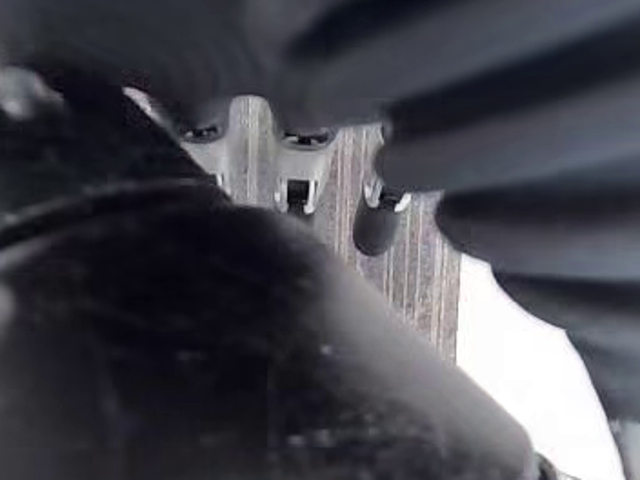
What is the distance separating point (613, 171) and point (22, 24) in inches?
2.77

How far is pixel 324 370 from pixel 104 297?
27 mm

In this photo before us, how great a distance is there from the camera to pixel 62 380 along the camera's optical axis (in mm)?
60

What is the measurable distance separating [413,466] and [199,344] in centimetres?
2.9

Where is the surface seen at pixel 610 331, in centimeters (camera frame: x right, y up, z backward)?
(3.2, -1.0, -6.0)

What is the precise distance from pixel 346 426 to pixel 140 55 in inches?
2.16

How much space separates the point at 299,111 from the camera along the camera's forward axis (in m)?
0.082

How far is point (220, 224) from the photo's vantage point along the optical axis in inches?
3.03

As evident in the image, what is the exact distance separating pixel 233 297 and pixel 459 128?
34mm

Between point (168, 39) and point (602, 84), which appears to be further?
point (168, 39)

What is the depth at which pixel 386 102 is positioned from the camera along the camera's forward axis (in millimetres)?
67

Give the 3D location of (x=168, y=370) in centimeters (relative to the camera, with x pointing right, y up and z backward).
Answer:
(-1.7, -1.5, -6.2)

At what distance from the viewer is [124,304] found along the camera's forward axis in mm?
66

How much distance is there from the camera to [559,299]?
0.209 ft

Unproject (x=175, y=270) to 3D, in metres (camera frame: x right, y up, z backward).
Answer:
(-0.018, -0.004, -0.070)

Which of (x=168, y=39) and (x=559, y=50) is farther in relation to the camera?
(x=168, y=39)

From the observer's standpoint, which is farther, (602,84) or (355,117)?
(355,117)

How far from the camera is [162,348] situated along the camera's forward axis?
0.209ft

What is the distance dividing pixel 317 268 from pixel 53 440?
3.9 cm

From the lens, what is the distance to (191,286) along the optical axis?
0.070 metres

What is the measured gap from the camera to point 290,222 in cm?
8.3
